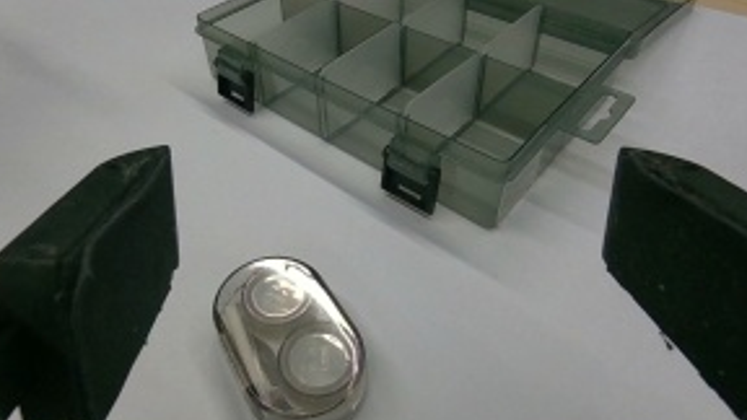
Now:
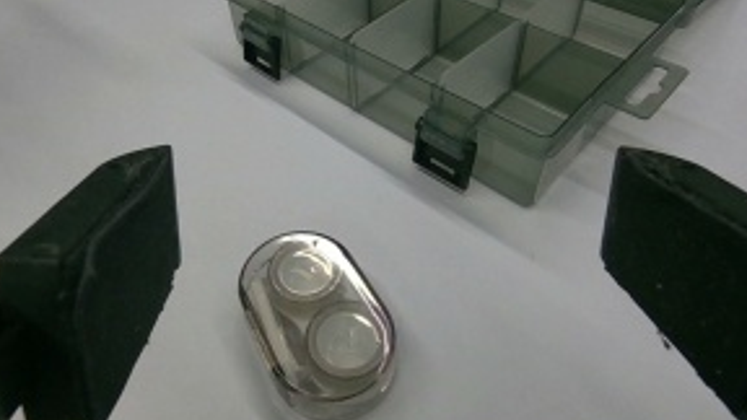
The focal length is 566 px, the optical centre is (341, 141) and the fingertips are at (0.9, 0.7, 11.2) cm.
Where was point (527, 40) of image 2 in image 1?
[487, 71]
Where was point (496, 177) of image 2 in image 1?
[460, 201]
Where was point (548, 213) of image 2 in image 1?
[510, 235]
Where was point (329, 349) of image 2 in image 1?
[301, 368]
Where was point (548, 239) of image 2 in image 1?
[511, 260]
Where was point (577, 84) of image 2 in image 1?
[534, 112]
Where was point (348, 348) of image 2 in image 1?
[320, 367]
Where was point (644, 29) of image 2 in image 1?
[595, 60]
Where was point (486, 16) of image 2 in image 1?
[450, 50]
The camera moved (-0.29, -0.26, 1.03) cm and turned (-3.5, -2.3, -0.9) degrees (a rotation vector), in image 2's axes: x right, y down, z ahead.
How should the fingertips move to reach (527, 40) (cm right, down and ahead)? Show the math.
Match in image 1: (487, 71)
Lens distortion: small
Corrected for the turn = (487, 71) rotated by (3.5, 2.3, 0.9) degrees = (514, 37)
Disparity in x = 514 - 527 = -13 px
Pixels from centre = 514 - 341 = 173 px
Depth = (focal length * move right - pixels from centre * move ahead) / disparity = (566 * (-0.29) - 173 * 1.03) / (-13) = (-164.14 - 178.19) / (-13) = -342.33 / (-13) = 26.3 cm
Right of the camera = (x - centre x) * depth / focal length = (527 - 341) * 26.3 / 566 = 8.6 cm
Down from the camera = (y - centre y) * depth / focal length = (40 - 141) * 26.3 / 566 = -4.7 cm
From the fingertips = (right, down, depth) - fingertips = (8.6, -4.7, 26.3) - (0.9, 0.7, 11.2) = (7.7, -5.4, 15.1) cm
Would the fingertips close on that exact spot? no
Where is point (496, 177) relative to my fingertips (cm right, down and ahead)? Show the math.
Match in image 1: (460, 201)
Lens distortion: small
Corrected for the turn = (460, 201) rotated by (3.5, 2.3, 0.9) degrees = (483, 169)
Disparity in x = 483 - 496 = -13 px
Pixels from centre = 483 - 341 = 142 px
Depth = (focal length * move right - pixels from centre * move ahead) / disparity = (566 * (-0.29) - 142 * 1.03) / (-13) = (-164.14 - 146.26) / (-13) = -310.4 / (-13) = 23.9 cm
Right of the camera = (x - centre x) * depth / focal length = (496 - 341) * 23.9 / 566 = 6.5 cm
Down from the camera = (y - centre y) * depth / focal length = (177 - 141) * 23.9 / 566 = 1.5 cm
From the fingertips = (right, down, depth) - fingertips = (6.5, 1.5, 23.9) - (0.9, 0.7, 11.2) = (5.6, 0.8, 12.7) cm
Would the fingertips close on that exact spot? no
